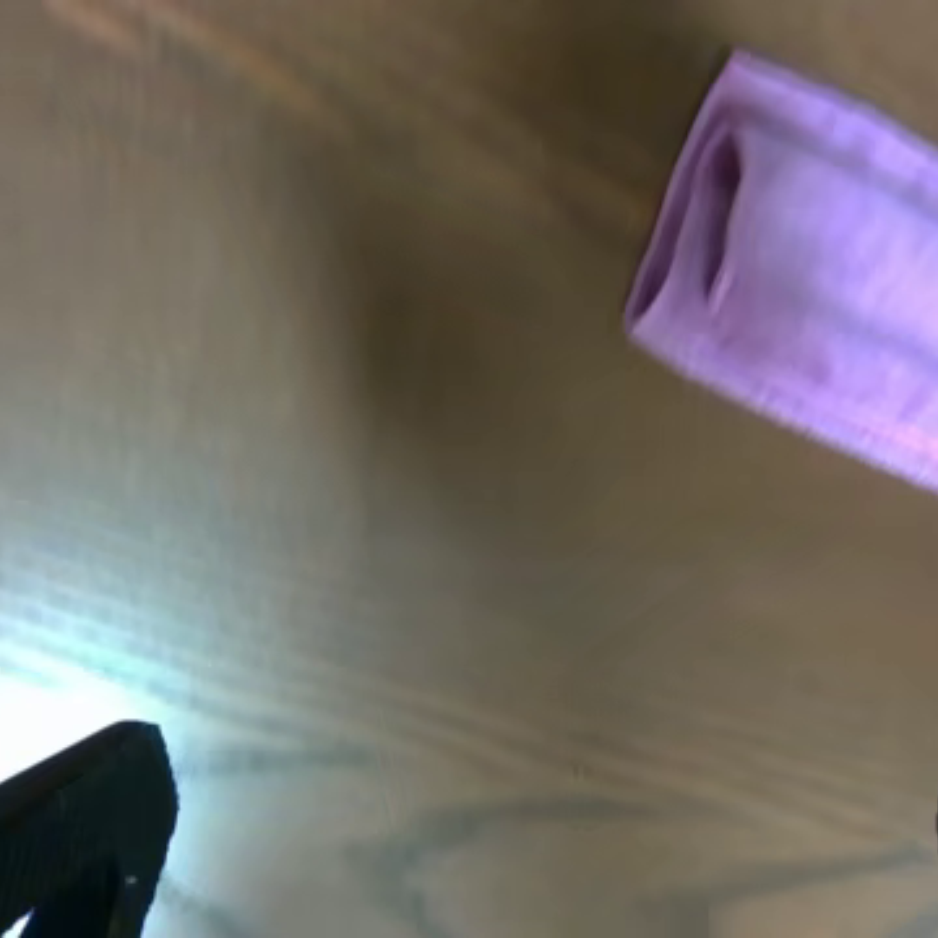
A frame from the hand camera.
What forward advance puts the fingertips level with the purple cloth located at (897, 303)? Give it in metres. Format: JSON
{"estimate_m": 0.21}
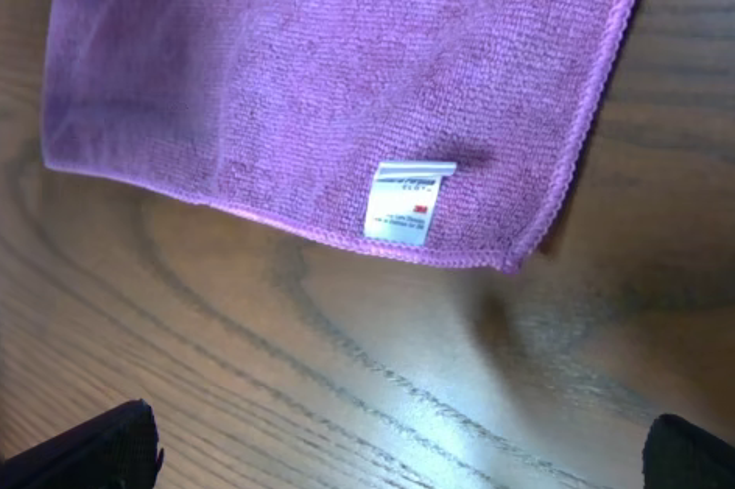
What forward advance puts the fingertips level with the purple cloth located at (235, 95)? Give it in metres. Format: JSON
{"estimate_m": 0.13}
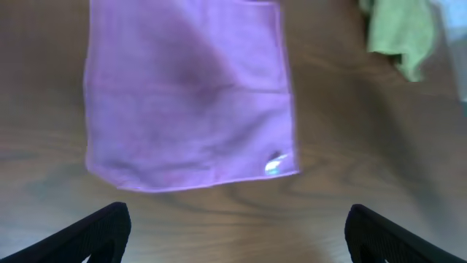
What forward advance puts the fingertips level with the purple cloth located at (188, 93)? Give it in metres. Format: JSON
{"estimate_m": 0.25}
